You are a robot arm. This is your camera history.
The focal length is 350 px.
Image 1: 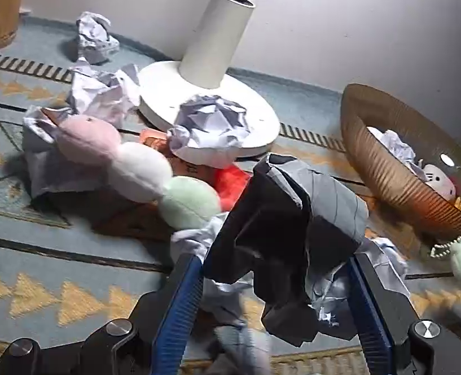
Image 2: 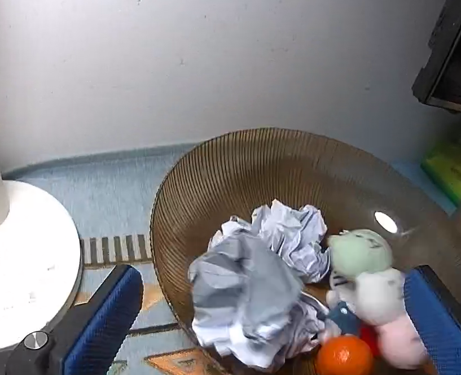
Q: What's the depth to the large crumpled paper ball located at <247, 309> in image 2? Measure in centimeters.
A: 18 centimetres
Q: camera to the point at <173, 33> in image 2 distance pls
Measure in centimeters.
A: 26 centimetres
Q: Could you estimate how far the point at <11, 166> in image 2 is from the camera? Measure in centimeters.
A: 29 centimetres
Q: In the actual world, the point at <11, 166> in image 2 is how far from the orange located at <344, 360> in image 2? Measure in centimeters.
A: 32 centimetres
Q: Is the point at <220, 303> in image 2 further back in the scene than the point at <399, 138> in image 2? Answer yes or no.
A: no
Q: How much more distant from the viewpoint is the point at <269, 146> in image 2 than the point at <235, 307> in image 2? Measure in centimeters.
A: 14 centimetres
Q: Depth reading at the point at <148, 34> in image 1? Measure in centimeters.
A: 39 centimetres
